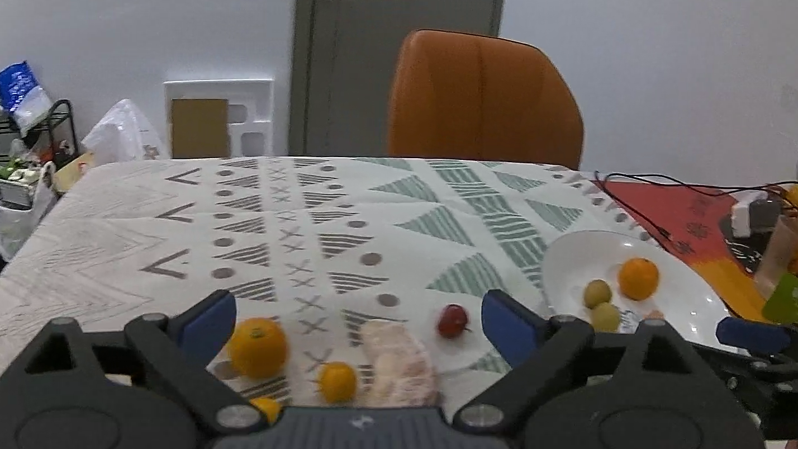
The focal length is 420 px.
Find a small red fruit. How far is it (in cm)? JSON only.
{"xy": [452, 320], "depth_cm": 28.1}
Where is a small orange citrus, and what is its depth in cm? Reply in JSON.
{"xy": [337, 381], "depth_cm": 22.9}
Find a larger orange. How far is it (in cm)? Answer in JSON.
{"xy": [259, 346], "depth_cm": 23.1}
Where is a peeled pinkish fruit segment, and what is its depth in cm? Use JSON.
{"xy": [399, 362], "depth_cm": 24.7}
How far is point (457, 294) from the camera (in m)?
0.324
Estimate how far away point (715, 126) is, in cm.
69.9
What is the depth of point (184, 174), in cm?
46.6
